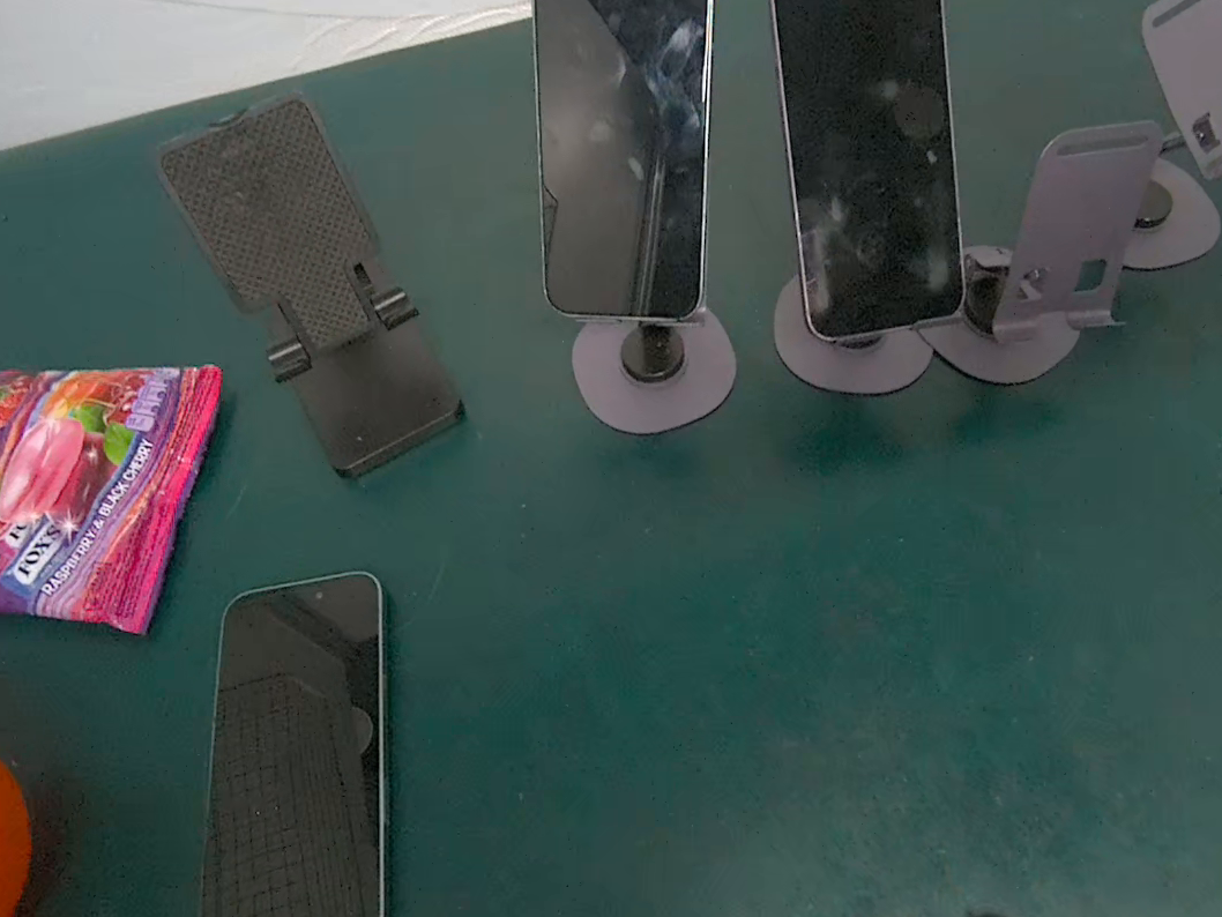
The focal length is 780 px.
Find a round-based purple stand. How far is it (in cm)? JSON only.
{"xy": [877, 368], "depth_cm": 40.0}
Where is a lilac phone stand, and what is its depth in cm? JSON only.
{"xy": [1038, 291], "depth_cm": 35.8}
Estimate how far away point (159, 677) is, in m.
0.348
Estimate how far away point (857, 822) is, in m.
0.307
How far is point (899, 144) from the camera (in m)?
0.333
